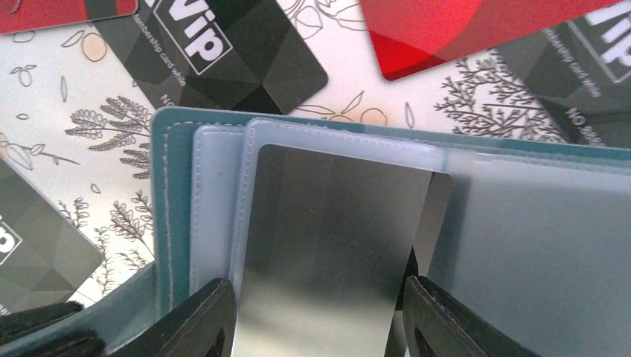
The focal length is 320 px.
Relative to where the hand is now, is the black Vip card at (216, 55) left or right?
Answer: left
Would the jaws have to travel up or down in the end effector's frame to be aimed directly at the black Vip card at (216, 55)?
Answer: up
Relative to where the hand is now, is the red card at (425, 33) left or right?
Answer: right
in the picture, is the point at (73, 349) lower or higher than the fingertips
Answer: lower
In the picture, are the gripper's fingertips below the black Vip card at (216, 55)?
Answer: yes
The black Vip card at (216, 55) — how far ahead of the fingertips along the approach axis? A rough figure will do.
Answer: 0.04 m
